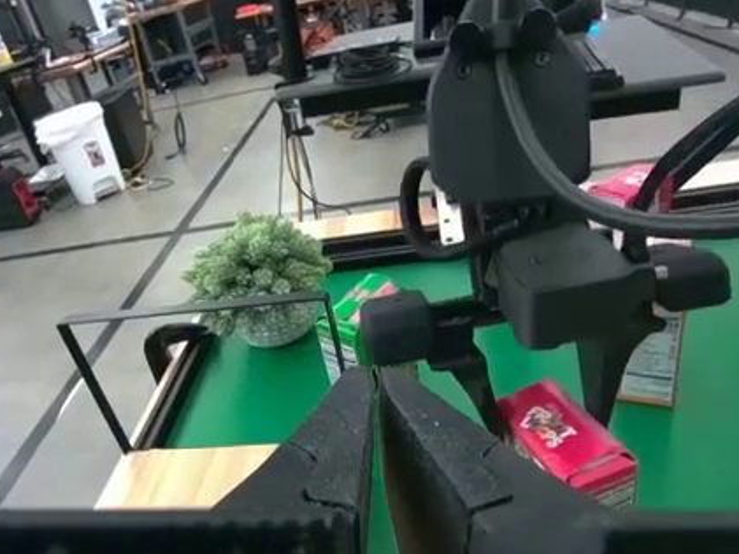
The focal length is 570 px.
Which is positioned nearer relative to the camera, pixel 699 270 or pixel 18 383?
pixel 699 270

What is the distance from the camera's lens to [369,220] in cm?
84.8

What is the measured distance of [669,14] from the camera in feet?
16.723

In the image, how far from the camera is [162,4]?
496.3 cm

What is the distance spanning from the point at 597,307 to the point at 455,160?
0.284ft

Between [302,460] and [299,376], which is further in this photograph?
[299,376]

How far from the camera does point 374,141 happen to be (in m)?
3.877

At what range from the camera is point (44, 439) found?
5.980 ft

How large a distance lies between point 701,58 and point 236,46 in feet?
18.017

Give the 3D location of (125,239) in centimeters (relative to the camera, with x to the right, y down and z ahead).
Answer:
(-140.8, -21.7, 317.2)

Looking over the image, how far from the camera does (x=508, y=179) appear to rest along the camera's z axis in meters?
0.229

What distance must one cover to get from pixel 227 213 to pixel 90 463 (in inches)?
71.80

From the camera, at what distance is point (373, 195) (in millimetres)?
3120

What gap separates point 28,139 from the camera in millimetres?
3878

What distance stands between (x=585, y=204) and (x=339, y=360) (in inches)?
10.70

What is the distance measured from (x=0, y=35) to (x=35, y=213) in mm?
1176

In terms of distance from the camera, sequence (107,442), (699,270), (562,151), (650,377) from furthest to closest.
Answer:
1. (107,442)
2. (650,377)
3. (699,270)
4. (562,151)

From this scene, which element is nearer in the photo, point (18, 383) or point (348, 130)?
point (18, 383)

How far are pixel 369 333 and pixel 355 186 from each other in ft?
9.963

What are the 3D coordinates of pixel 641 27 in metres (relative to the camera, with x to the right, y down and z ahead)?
(0.605, -0.559, 1.334)

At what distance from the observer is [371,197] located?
3.102 m

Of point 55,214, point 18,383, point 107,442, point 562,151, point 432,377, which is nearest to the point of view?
point 562,151

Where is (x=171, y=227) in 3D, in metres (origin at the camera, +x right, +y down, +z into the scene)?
(-1.149, -0.288, 3.210)
